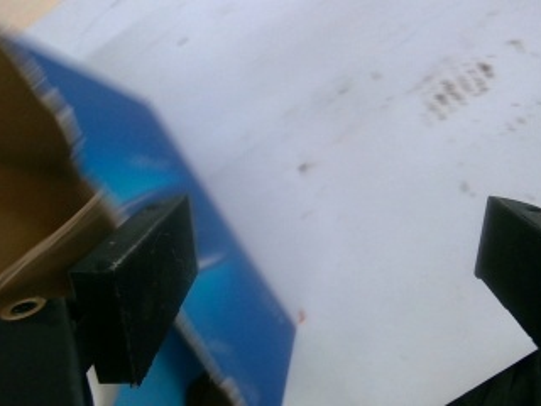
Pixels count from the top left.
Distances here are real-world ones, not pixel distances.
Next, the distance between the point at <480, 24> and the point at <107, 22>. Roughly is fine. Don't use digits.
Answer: thirty-three centimetres
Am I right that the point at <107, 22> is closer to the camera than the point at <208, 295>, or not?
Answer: no
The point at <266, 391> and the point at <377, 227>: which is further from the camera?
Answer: the point at <377, 227>
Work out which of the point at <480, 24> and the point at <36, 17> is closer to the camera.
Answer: the point at <480, 24>
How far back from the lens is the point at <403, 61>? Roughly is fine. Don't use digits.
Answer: thirty-one centimetres
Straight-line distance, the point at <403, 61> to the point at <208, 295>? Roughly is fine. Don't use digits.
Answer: twenty-five centimetres
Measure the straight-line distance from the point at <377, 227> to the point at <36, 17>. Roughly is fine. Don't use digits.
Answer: thirty-seven centimetres
